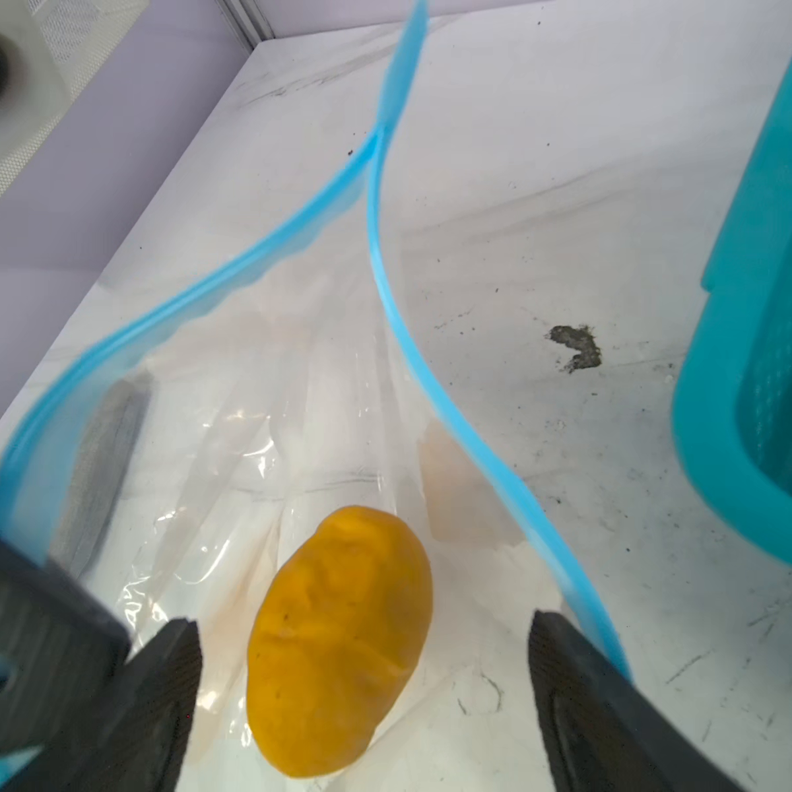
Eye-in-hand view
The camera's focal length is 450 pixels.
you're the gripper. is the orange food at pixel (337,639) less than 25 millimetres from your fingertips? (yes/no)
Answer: No.
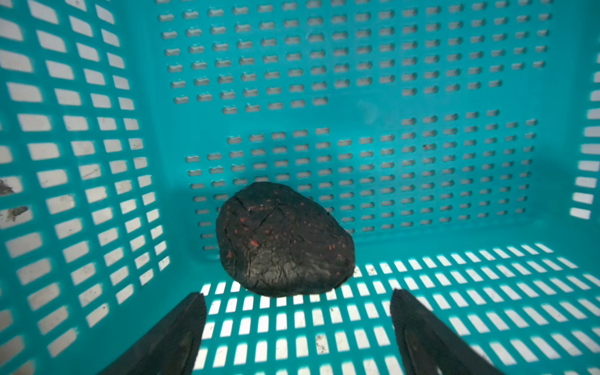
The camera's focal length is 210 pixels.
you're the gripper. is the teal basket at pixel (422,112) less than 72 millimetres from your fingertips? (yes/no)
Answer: No.
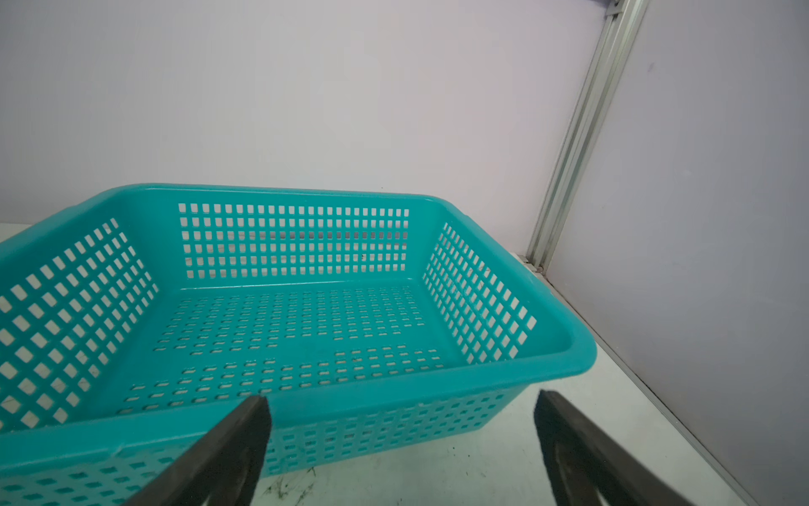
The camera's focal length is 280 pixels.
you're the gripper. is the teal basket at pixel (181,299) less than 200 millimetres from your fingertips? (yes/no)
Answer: No.
